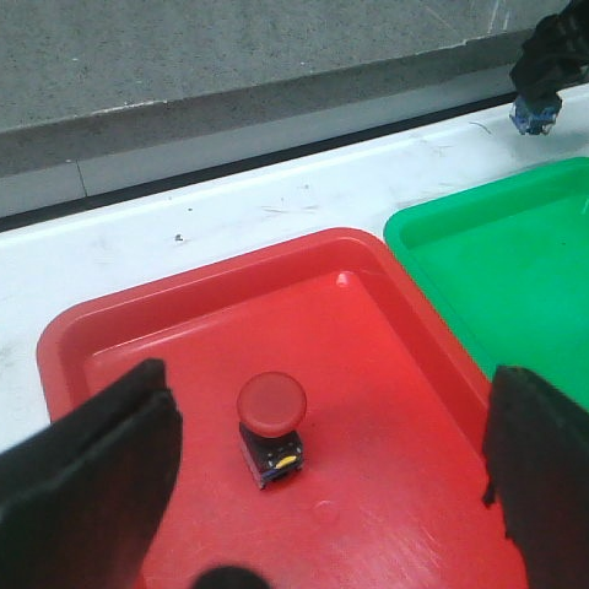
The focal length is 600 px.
the red button at (273, 399) vs the green tray at (558, 270) nearer camera - The red button
the red tray at (382, 509) camera range - 368 millimeters
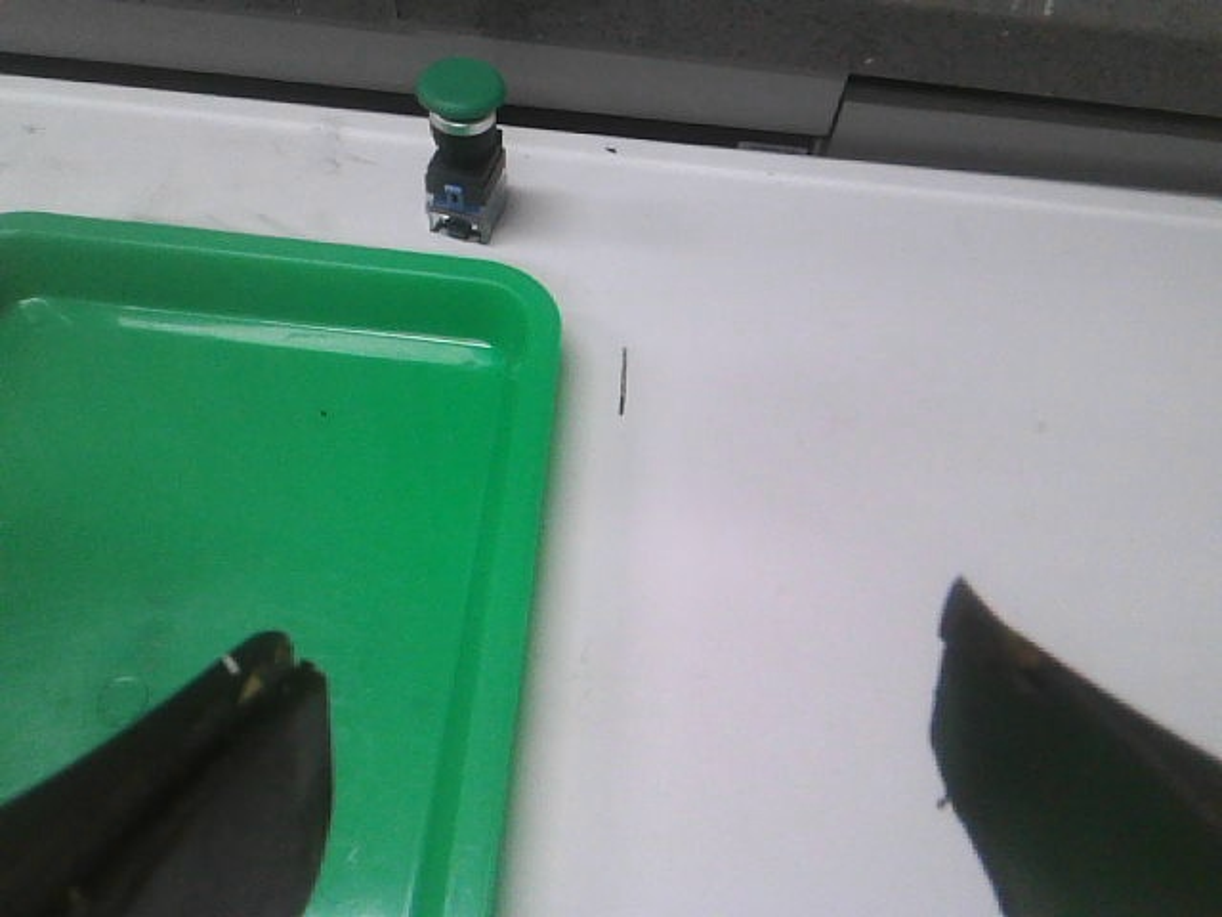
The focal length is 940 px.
the green tray at (260, 434) camera range - 380 millimeters
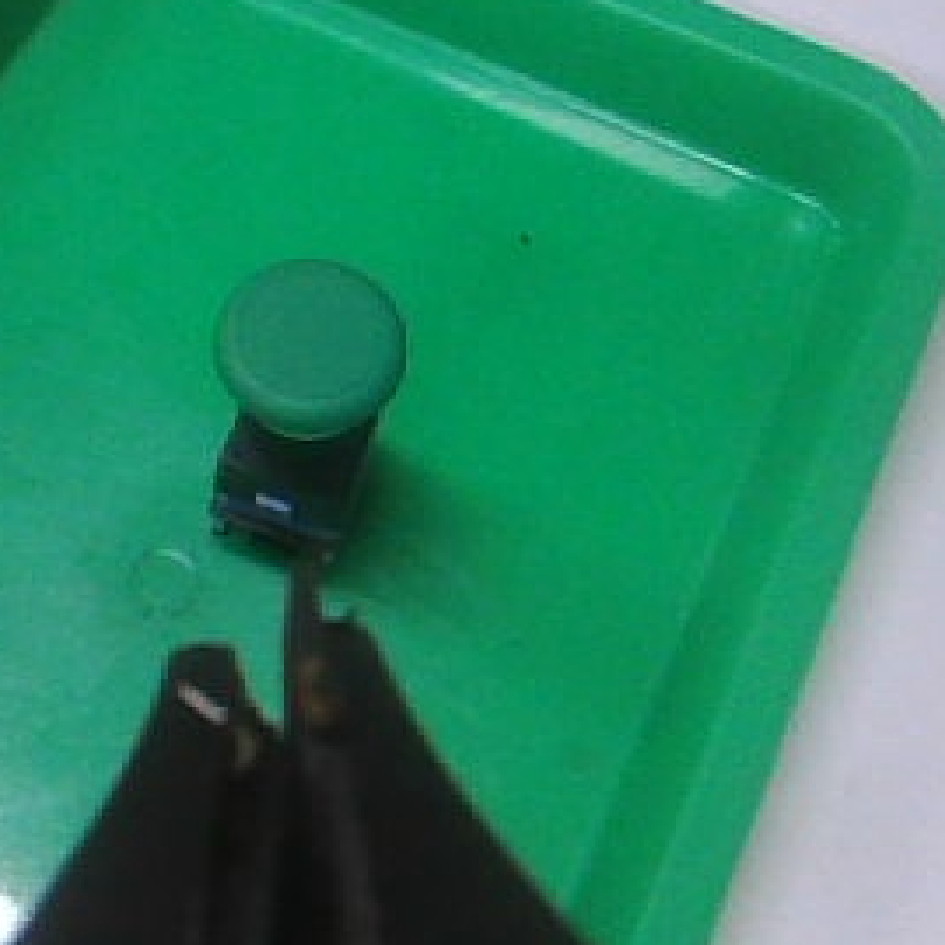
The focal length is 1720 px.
the green button at (306, 334) camera range - 334 millimeters
